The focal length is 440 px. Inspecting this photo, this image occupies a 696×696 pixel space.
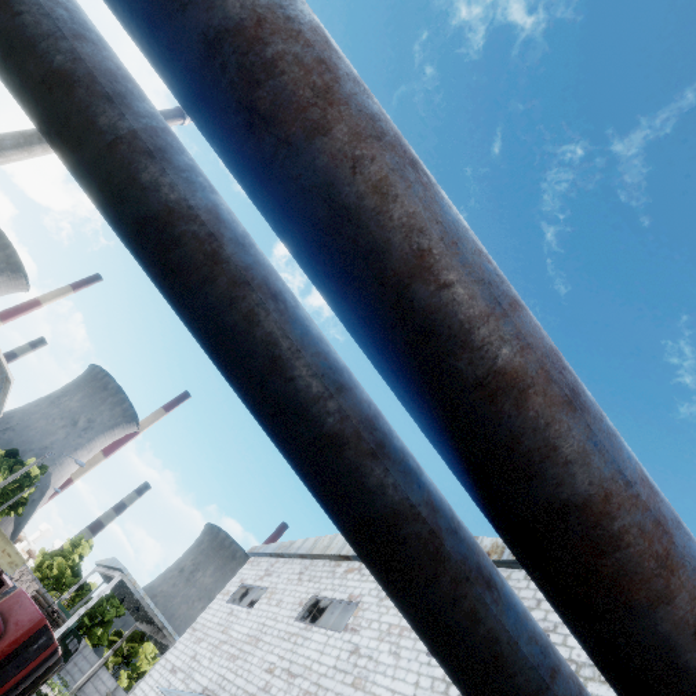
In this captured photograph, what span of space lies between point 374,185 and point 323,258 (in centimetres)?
29

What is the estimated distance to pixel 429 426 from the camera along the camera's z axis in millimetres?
1620

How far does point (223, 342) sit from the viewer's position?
217cm

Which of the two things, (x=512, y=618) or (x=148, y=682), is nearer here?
(x=512, y=618)

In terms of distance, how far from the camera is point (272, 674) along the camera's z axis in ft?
45.5

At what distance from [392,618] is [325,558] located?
5637mm

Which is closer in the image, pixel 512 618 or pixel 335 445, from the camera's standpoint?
pixel 335 445

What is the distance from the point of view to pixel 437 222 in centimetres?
143

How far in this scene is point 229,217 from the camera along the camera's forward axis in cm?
226

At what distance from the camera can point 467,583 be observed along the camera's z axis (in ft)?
7.70

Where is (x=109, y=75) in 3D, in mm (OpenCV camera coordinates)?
(-1204, -1382, 2091)

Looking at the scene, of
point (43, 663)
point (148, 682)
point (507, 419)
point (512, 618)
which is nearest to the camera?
point (507, 419)

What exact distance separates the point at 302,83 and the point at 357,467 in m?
1.69

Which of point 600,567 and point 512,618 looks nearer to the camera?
point 600,567

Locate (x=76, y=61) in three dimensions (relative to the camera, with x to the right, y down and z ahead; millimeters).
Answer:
(-1333, -1410, 2018)

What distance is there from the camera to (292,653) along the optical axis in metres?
14.1

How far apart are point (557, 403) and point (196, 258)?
5.47 feet

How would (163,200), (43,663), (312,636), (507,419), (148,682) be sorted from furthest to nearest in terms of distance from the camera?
(148,682), (43,663), (312,636), (163,200), (507,419)

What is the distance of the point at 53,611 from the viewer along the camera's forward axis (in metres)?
16.3

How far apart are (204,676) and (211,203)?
1930 cm

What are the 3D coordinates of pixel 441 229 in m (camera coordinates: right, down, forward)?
(0.30, -0.39, 1.43)

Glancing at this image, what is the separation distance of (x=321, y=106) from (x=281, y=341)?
1.13 meters

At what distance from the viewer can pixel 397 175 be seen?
1.41 m
